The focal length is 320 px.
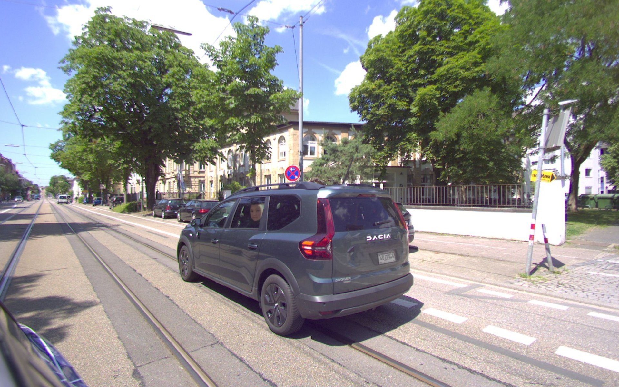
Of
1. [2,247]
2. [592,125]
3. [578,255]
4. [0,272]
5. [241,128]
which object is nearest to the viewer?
[0,272]

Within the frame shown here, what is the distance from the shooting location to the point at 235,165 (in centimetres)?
3754

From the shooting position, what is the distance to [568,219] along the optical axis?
924 cm

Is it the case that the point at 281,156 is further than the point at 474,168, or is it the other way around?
the point at 281,156

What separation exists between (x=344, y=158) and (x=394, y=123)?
5952 millimetres

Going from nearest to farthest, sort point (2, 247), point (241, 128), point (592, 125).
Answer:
1. point (2, 247)
2. point (241, 128)
3. point (592, 125)

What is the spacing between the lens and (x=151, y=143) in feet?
94.9

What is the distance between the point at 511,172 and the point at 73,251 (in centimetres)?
1974

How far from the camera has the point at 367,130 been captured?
24.4 meters

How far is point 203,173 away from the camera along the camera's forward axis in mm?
53442

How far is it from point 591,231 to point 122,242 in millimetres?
16826

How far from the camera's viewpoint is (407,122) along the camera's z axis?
838 inches

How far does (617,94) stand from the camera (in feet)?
40.2

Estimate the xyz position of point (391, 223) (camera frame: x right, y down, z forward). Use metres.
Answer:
(0.72, 0.25, 2.65)

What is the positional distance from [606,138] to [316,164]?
15781 mm

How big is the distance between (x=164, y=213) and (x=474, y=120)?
20294mm

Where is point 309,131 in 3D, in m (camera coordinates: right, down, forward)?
(0.45, -5.42, 29.34)

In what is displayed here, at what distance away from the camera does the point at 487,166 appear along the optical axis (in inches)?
725

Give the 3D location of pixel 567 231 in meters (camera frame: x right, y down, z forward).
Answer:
(7.51, 1.07, 9.19)

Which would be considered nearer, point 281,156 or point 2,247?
point 2,247

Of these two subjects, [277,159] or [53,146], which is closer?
[277,159]

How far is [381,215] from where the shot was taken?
260 centimetres

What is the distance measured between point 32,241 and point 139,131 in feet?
57.7
